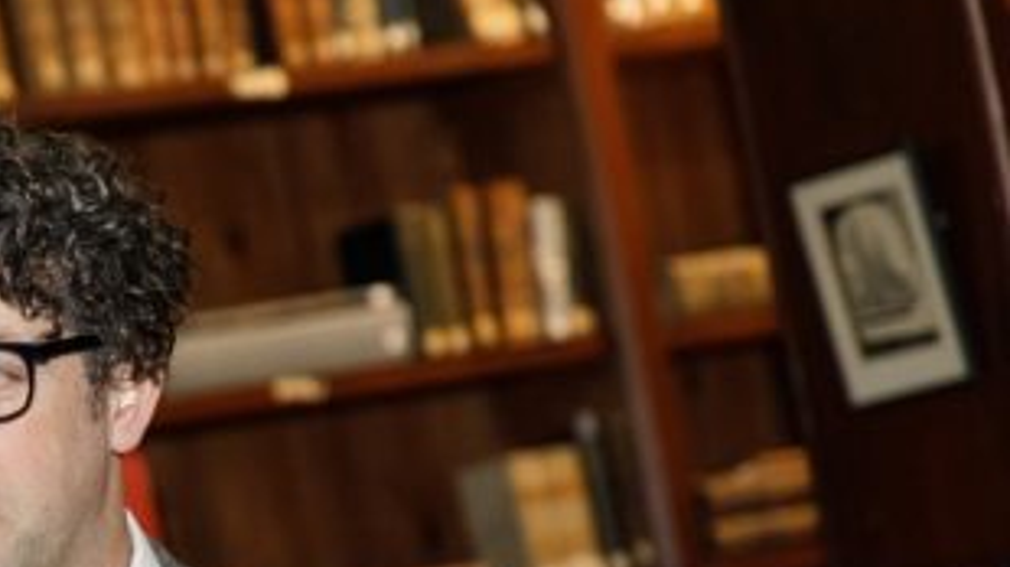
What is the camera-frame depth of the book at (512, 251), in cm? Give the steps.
Edges: (505, 177), (519, 344)
Real span parallel to the image plane ≈ 26.2 cm
Apparent span = √((519 - 505)² + (344 - 177)²) = 168 px
Focal length ≈ 5570 px
Depth = focal length × real span / apparent span = 5570 × 26.2 / 168 = 868.7 cm
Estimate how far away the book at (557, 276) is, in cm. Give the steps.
Edges: (547, 192), (571, 338)
Real span parallel to the image plane ≈ 23.3 cm
Apparent span = √((571 - 547)² + (338 - 192)²) = 148 px
Depth = focal length × real span / apparent span = 5570 × 23.3 / 148 = 876.9 cm
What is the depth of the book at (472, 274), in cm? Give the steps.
Edges: (462, 182), (485, 347)
Real span parallel to the image plane ≈ 26.1 cm
Apparent span = √((485 - 462)² + (347 - 182)²) = 167 px
Depth = focal length × real span / apparent span = 5570 × 26.1 / 167 = 870.5 cm
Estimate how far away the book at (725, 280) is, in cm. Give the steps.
Edges: (666, 288), (771, 273)
Real span parallel to the image plane ≈ 17.1 cm
Apparent span = √((771 - 666)² + (288 - 273)²) = 106 px
Depth = focal length × real span / apparent span = 5570 × 17.1 / 106 = 898.6 cm
